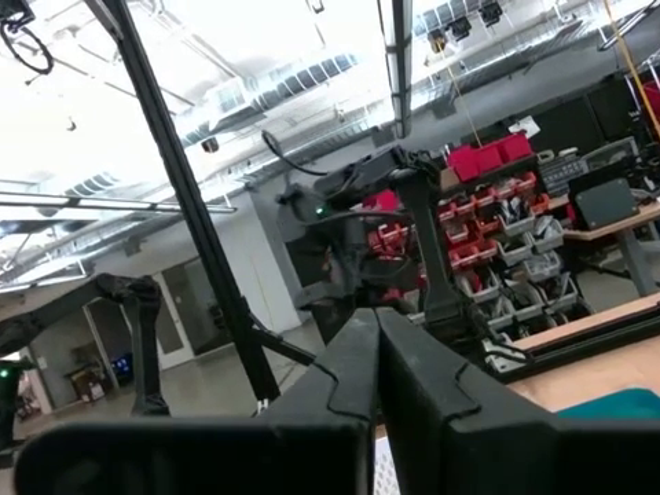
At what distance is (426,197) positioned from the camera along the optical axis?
2.502ft

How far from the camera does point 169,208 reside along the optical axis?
5.091 meters

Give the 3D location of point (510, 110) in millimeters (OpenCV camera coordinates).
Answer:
(1934, -1465, 4746)

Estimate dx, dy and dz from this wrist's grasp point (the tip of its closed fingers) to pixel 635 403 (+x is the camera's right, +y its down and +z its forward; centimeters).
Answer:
(30.1, 14.0, 33.8)

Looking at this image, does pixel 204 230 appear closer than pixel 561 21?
Yes

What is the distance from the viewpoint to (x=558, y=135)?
4.616 m

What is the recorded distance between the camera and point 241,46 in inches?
137.61

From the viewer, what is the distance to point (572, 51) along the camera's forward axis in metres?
4.684

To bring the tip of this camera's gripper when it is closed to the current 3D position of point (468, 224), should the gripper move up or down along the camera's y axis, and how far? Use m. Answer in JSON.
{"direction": "up", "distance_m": 0.142}

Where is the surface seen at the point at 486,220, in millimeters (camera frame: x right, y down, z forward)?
(827, -141, 2354)

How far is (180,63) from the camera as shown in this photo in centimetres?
347.9

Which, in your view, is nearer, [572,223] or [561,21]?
[572,223]

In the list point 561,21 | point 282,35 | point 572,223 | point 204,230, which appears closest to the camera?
point 204,230

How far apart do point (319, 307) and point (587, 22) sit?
17.076 feet

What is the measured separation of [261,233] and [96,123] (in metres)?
2.056

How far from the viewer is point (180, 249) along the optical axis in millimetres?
5102

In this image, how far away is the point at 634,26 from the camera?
14.877 feet

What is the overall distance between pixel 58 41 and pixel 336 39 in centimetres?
209.7

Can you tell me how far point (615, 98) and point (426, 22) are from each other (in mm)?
2186

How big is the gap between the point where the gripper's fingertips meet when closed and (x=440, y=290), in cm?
66.3

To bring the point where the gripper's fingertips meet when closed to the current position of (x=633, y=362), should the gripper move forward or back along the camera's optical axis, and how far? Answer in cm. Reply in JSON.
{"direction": "forward", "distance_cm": 52.8}

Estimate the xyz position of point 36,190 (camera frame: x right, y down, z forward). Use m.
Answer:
(-2.696, -0.522, 4.033)

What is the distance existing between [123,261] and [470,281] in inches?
166.16

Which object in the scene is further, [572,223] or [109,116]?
[109,116]

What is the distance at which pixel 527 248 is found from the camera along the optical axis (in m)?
2.252

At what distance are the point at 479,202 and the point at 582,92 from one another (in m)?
3.231

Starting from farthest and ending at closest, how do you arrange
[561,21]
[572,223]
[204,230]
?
[561,21] > [572,223] > [204,230]
